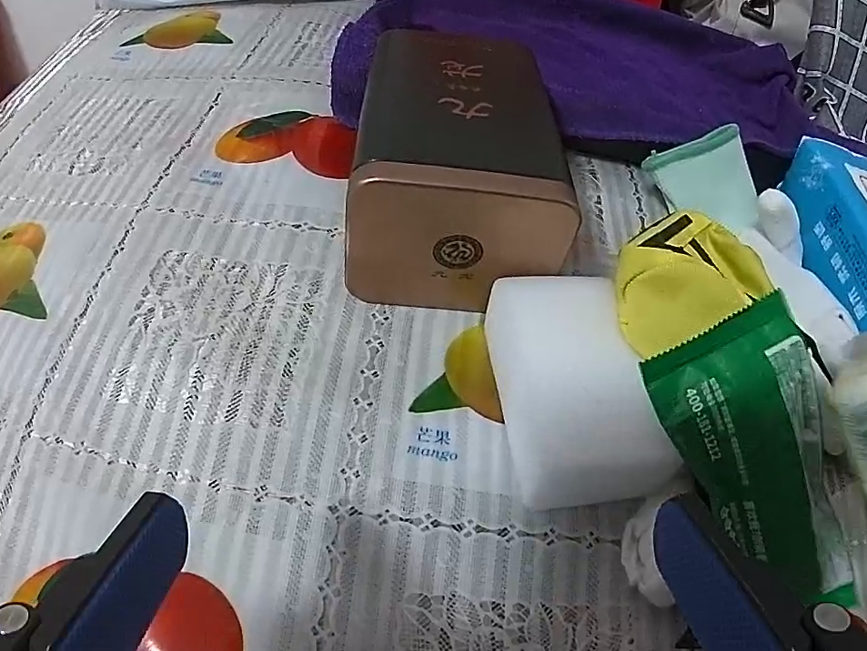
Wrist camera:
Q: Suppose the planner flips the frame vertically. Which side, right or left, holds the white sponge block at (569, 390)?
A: right
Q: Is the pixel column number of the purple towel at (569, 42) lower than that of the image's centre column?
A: no
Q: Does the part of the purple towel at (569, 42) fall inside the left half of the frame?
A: no
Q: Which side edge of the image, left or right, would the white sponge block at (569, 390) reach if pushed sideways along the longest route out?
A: left
